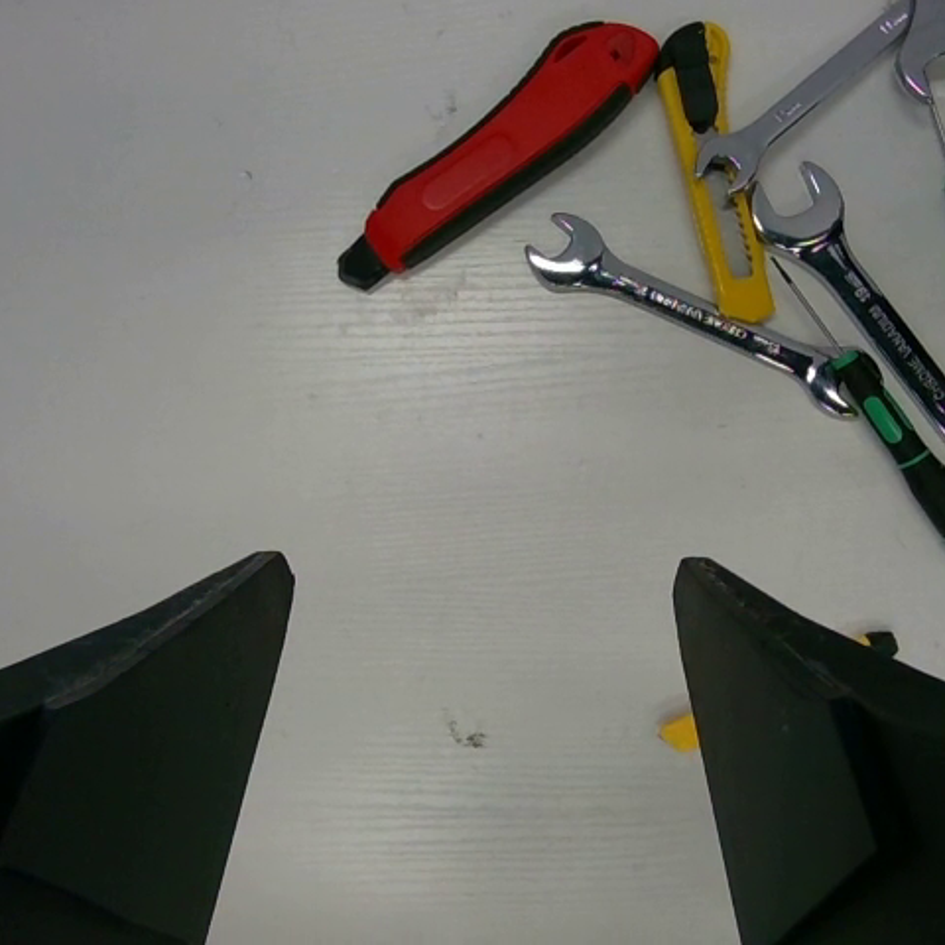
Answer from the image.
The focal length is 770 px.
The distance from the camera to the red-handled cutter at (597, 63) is 30.8 cm.
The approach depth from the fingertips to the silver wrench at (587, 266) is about 19.5 cm.
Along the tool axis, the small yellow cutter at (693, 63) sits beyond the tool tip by 25.1 cm.
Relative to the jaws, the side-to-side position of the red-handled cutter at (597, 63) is 4.0 cm to the right.
